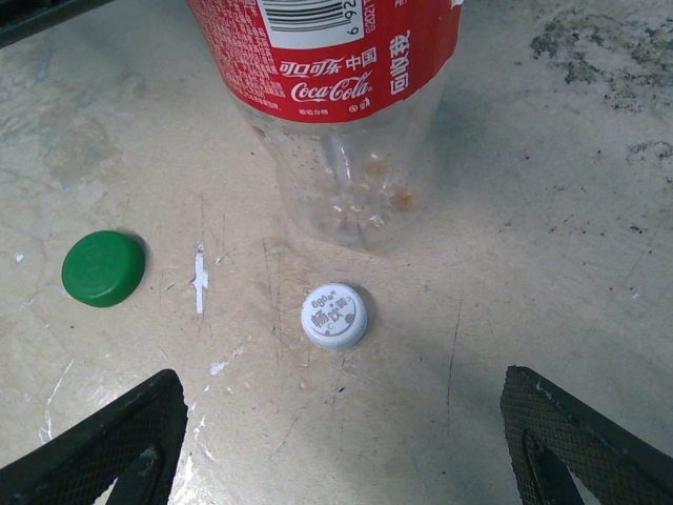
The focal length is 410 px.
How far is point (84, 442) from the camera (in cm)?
6.2
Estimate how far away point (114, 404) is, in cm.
7.5
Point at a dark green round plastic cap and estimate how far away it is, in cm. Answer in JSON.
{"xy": [102, 269], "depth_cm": 21.0}
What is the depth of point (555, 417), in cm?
7.2
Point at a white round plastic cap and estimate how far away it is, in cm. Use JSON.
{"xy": [334, 314], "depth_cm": 18.6}
